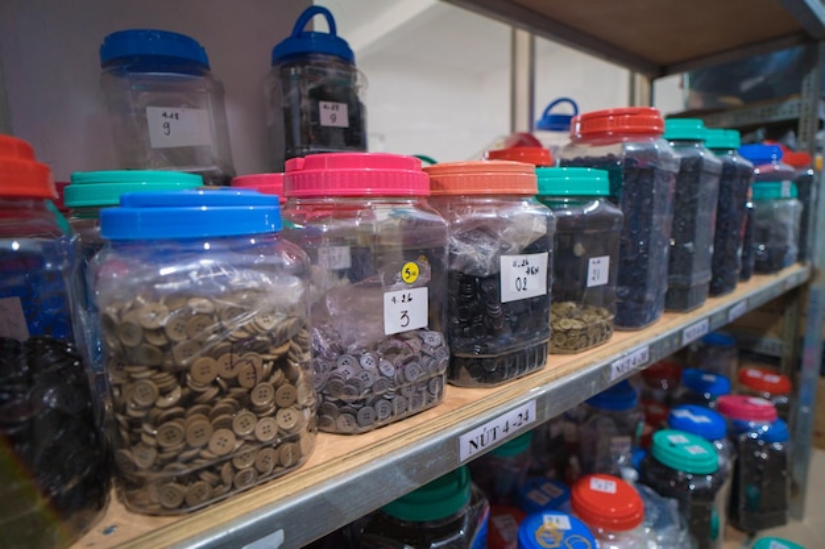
Question: In the real world which is larger: the jar with orange lid seen at column 496, row 269 or the jar lid seen at column 190, row 215? Answer in JSON.
Answer: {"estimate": "jar with orange lid"}

Question: Set the gripper width for the jar with blue lid seen at column 202, row 345: how wide is it (centimeters)? Answer in JSON.
Answer: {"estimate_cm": 12.4}

Question: Looking at the jar with red lid seen at column 635, row 199, how wide is it (centimeters)? Answer in JSON.
Answer: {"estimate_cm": 13.8}

Question: Next: overall length of the pink plastic lid seen at column 355, row 175. Report lengths in centimeters. Answer in JSON.
Answer: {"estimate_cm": 10.8}

Question: What's the physical length of the jar with red lid seen at column 635, row 199 (centimeters)? Answer in JSON.
Answer: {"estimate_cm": 26.1}

Question: depth from camera for the jar lid seen at column 190, row 215
Report lengths in centimeters. Answer in JSON.
Answer: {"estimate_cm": 32.4}

Question: how long the jar with blue lid seen at column 202, row 345 is (centimeters)? Answer in JSON.
Answer: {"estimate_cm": 18.8}

